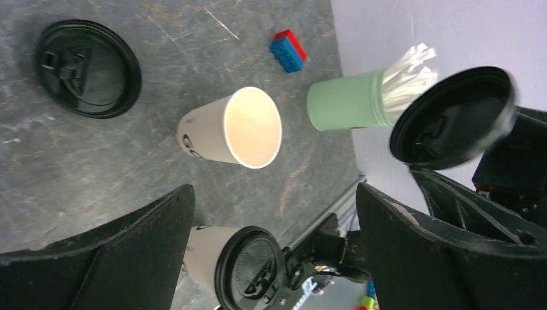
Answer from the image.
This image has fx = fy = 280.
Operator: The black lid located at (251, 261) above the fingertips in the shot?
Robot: No.
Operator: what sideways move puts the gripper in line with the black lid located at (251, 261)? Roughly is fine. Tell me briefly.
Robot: Should be 25 millimeters to the left.
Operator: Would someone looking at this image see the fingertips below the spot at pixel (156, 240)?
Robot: No.
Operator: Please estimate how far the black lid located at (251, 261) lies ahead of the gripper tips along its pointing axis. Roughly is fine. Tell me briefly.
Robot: Looks like 18 millimeters.
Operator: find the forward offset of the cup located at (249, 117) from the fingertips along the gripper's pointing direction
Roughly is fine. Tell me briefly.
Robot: It's 167 millimeters.
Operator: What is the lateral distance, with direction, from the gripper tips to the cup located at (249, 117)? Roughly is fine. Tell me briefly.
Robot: That's 31 millimeters to the left.
